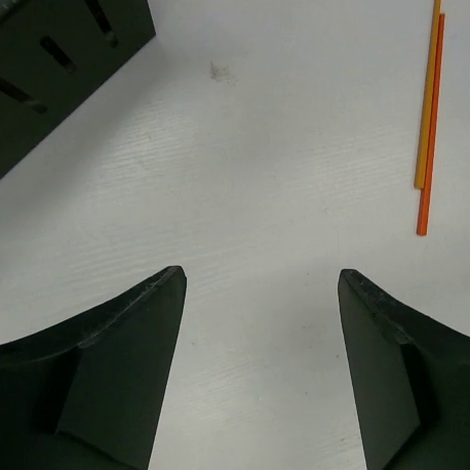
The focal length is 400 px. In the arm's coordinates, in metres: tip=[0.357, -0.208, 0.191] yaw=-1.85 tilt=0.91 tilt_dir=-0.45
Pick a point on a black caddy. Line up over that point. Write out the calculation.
Black caddy: at (34, 70)
Spot straight below the gripper: (224, 254)
Offset right in the picture ≈ -0.108 m
Offset up in the picture ≈ 0.101 m
Picture right, in the arm's axes = (cos(yaw), sin(yaw)) = (cos(-1.85), sin(-1.85)) = (-0.276, -0.961)
Picture up, in the arm's axes = (-sin(yaw), cos(yaw)) = (0.961, -0.276)
Move = offset right × picture right + offset up × picture up = -0.108 × (-0.276, -0.961) + 0.101 × (0.961, -0.276) = (0.127, 0.076) m
Goal = tip + move = (0.357, -0.208) + (0.127, 0.076) = (0.484, -0.132) m
Length of the move = √(0.127² + 0.076²) = 0.148 m
Lined up before the move (within 0.02 m)? 0.148 ≥ 0.02, so no
